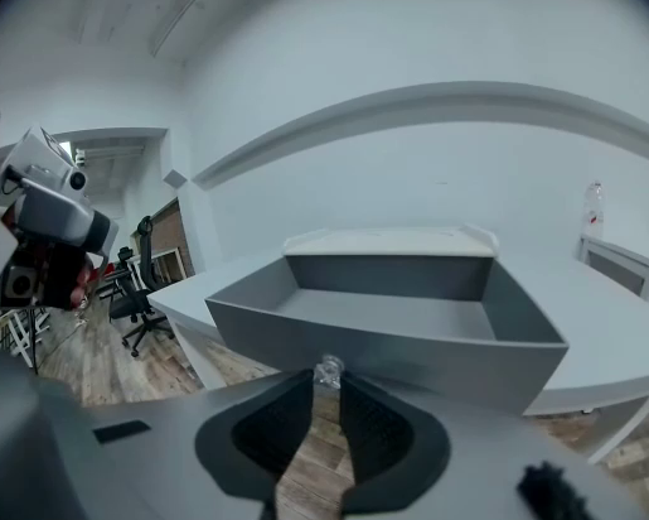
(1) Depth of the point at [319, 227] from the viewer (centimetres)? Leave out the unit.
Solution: 132.2
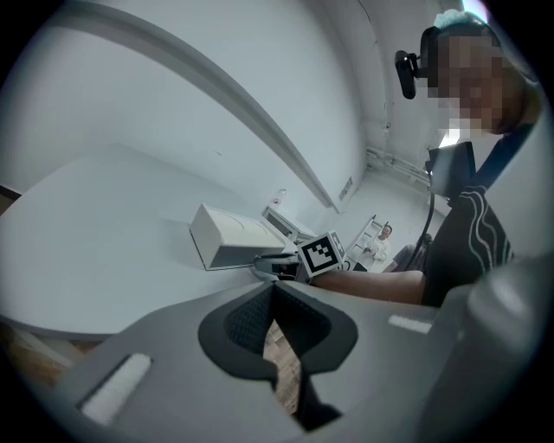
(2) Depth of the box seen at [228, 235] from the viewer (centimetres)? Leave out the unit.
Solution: 25.5
